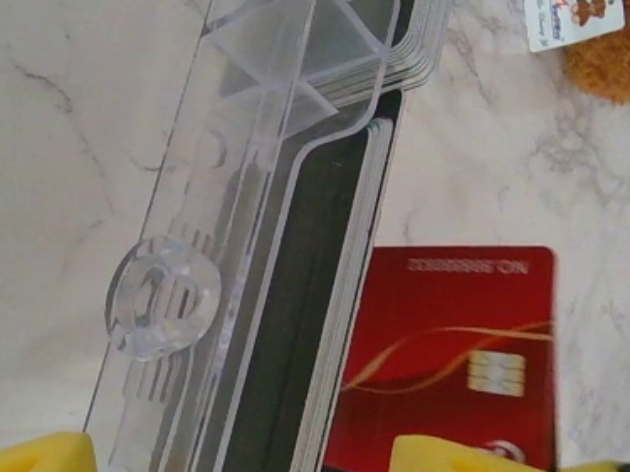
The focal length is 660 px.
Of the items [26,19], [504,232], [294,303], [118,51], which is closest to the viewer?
[294,303]

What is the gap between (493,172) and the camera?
37.7 centimetres

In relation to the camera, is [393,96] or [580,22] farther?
[580,22]

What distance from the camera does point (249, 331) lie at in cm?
10.3

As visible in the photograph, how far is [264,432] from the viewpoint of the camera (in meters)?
0.101

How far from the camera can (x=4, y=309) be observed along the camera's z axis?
0.156 m

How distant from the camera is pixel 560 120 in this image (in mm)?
454

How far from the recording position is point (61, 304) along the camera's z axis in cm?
16.9

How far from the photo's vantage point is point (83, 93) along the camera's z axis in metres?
0.173

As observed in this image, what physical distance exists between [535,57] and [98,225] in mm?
322

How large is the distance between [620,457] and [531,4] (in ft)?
1.402

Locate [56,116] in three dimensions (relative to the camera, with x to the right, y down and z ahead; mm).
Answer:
(-68, -31, 167)

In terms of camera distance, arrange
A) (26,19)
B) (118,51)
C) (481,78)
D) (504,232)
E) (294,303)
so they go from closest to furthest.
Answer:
(294,303) < (26,19) < (118,51) < (481,78) < (504,232)

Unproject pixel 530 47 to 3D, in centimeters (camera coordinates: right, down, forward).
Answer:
(12.5, -11.1, 40.8)

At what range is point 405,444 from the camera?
88 mm

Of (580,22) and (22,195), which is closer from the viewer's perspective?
(22,195)

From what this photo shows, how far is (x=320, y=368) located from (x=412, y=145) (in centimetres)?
22.0

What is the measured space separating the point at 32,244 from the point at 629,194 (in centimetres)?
54.7

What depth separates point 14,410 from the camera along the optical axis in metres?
0.159

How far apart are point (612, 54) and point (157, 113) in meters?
0.326

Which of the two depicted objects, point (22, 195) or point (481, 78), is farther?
point (481, 78)

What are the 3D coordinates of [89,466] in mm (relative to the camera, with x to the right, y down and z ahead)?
(-30, 31, 85)

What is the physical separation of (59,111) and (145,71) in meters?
0.032
